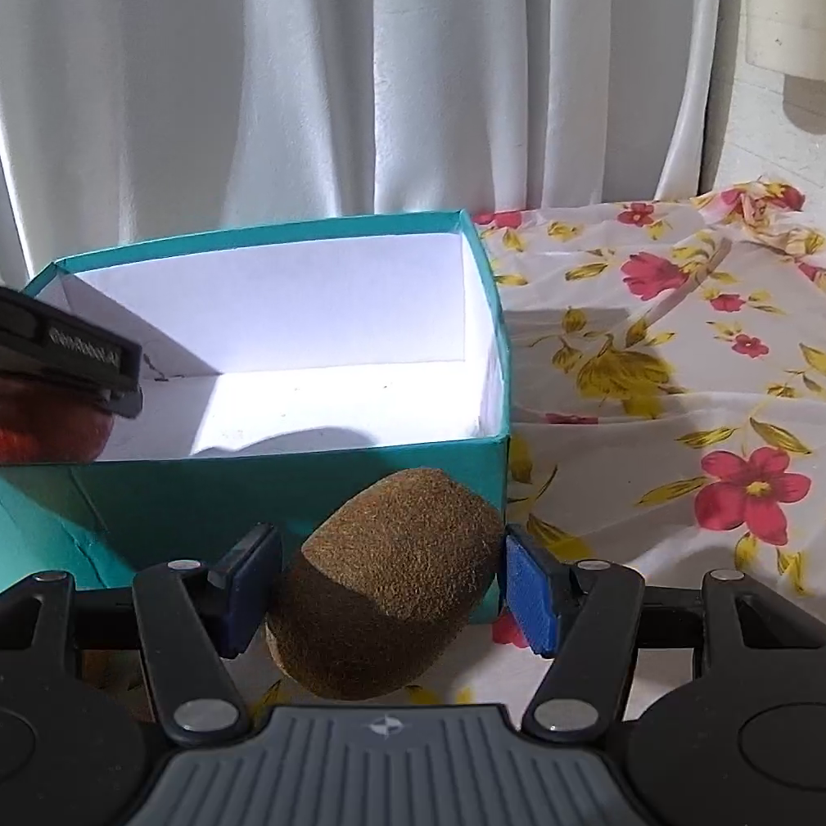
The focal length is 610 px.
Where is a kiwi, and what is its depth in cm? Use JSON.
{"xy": [394, 573], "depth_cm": 11.8}
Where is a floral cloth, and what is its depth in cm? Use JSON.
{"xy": [726, 391], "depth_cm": 35.9}
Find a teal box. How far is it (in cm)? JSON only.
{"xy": [317, 358], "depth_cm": 41.8}
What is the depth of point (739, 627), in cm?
6.8
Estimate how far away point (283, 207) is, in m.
0.558
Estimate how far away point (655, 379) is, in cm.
37.9
